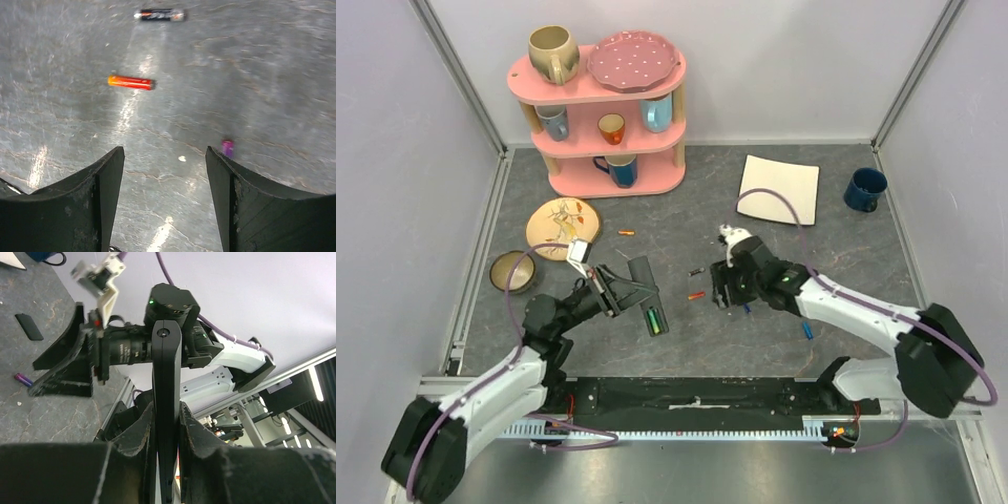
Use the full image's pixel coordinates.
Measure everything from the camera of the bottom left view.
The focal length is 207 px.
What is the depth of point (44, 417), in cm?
35.3
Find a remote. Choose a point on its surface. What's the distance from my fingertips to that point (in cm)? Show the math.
Where the fingertips would meet: pixel (168, 405), depth ≈ 14.9 cm
Remote: pixel (29, 327), depth ≈ 41.8 cm
Ahead = object depth − fingertip depth = 41.8 − 14.9 = 26.9 cm
Right of the fingertips ≈ -28.8 cm
Down from the fingertips ≈ -12.4 cm
Total distance = √(ahead² + right² + down²) = √(26.9² + (-28.8)² + (-12.4)²) = 41.3 cm
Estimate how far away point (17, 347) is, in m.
0.37
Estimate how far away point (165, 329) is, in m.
0.09
